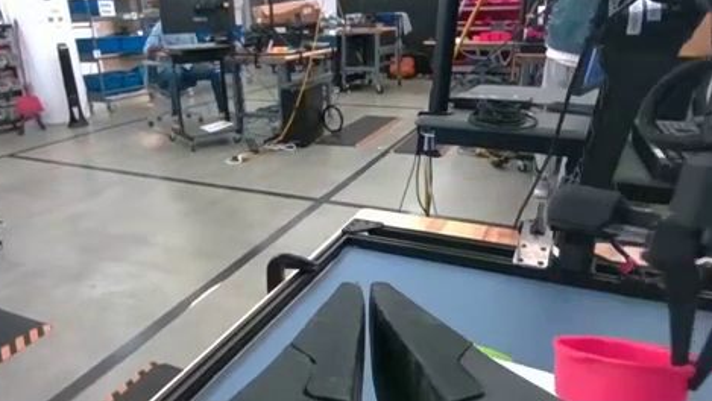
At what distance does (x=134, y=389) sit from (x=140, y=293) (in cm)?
80.4

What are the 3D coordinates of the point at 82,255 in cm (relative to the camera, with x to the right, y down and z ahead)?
(-176.3, 35.7, 303.1)

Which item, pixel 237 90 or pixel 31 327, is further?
pixel 237 90

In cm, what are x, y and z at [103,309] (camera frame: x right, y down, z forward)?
(-131.6, 56.7, 245.2)

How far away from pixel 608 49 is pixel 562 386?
1.298ft

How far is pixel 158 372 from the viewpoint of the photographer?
1967 mm

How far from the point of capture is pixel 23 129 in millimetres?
6538

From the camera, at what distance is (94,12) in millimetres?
6374

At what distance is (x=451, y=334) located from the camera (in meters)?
0.078

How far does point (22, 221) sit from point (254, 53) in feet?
10.181

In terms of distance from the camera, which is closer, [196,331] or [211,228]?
[196,331]

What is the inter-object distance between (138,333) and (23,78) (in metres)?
5.629

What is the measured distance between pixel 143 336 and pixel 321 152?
130.11 inches

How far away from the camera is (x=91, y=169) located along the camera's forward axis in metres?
4.833

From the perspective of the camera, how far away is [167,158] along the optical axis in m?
5.165

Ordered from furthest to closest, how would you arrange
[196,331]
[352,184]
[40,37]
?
1. [40,37]
2. [352,184]
3. [196,331]

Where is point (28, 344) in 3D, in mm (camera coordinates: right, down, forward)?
(-1527, 668, 2149)

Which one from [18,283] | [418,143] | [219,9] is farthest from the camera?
[219,9]

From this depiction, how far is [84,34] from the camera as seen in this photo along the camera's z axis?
6396 millimetres

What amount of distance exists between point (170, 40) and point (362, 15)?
2774 mm

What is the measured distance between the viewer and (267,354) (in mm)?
608

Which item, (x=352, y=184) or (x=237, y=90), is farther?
(x=237, y=90)

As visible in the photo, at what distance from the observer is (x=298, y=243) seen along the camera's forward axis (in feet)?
10.558
